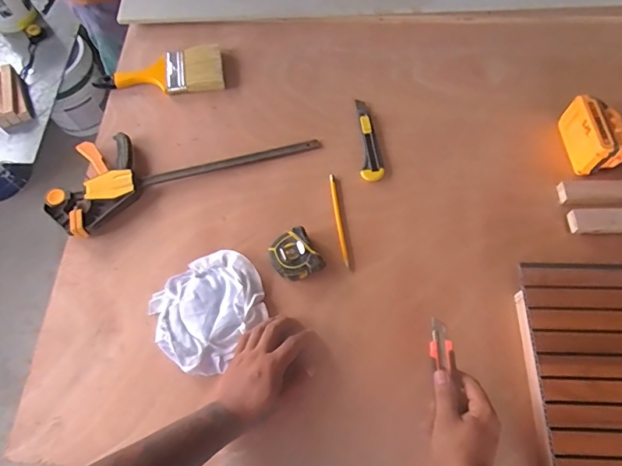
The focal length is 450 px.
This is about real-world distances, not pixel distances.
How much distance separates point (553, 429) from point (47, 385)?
2.235 feet

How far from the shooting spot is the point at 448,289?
26.03 inches

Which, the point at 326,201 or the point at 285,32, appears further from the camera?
the point at 285,32

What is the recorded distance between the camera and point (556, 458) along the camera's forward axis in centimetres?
53.3

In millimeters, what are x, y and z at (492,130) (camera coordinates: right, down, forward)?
(316, -179, 777)

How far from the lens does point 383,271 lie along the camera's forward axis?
67.7 cm

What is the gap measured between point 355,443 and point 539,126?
23.74 inches

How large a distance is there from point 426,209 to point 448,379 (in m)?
0.28

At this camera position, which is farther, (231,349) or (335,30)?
(335,30)

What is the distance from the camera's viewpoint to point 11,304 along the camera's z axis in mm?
1641

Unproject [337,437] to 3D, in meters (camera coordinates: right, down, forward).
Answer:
(0.037, 0.278, 0.606)

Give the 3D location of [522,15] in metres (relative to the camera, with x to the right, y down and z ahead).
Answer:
(0.410, -0.422, 0.863)

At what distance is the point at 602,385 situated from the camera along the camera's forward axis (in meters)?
0.56

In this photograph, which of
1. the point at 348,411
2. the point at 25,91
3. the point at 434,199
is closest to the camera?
the point at 348,411

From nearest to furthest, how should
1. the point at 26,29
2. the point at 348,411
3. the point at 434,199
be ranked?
the point at 348,411
the point at 434,199
the point at 26,29

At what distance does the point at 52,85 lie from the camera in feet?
5.38

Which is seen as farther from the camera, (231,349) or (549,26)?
(549,26)

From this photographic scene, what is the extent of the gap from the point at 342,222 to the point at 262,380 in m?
0.28

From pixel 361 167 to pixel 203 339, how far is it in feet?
1.23

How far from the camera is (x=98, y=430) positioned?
2.011 feet

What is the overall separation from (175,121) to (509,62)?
622 millimetres

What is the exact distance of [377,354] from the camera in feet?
2.08

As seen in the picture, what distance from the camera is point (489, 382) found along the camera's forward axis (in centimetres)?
60.5
